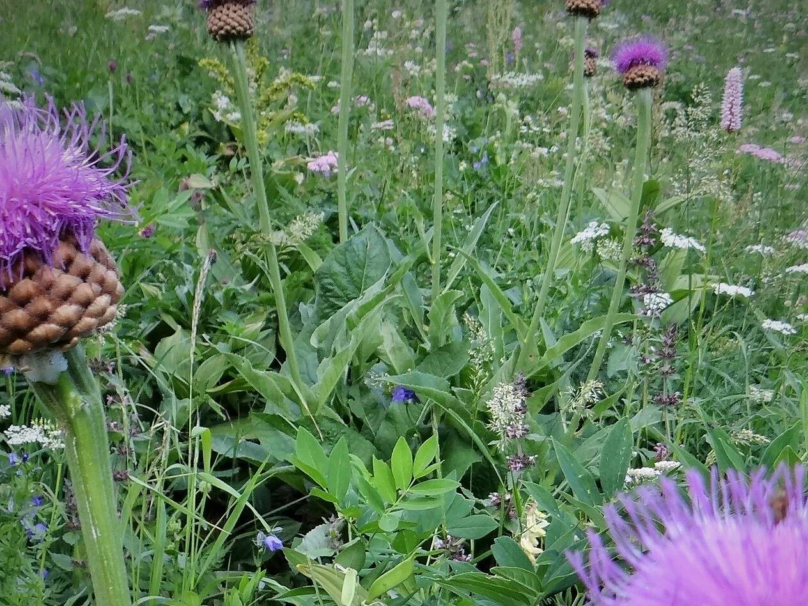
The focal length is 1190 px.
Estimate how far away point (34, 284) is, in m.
0.628
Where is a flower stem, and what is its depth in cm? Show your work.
Location: (264, 213)
Opposite edges: (236, 43), (302, 400)
Size in pixels = sqrt((302 - 236)^2 + (400 - 43)^2) = 363 px
Real size ≈ 33.2 cm
Depth = focal length * real size / size in pixels = 1190 * 33.2 / 363 = 108.8 cm
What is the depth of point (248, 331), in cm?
121.5
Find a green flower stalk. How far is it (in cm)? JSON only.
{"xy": [239, 31], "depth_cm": 105.8}
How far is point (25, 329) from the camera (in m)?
0.626
